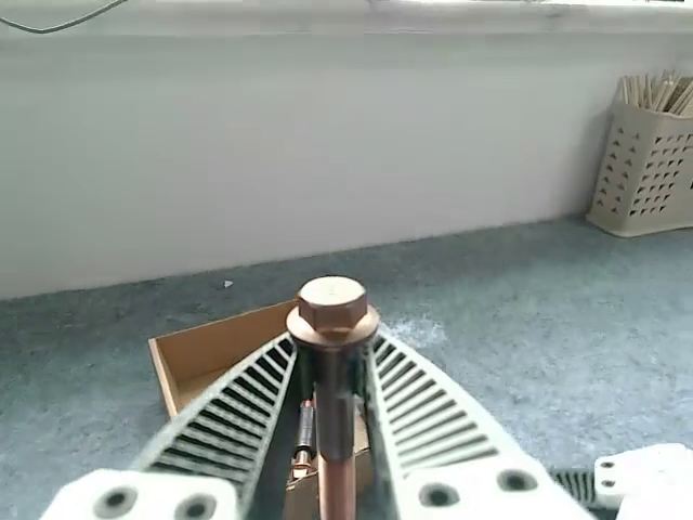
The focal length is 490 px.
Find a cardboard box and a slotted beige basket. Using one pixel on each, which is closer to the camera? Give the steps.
Cardboard box: pixel (191, 356), depth ≈ 38.2 cm
Slotted beige basket: pixel (643, 192), depth ≈ 60.5 cm
Compare the depths: 38.2 < 60.5
Closer: cardboard box
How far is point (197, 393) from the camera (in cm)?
38.1
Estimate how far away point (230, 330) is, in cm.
39.0
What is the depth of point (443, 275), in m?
0.544
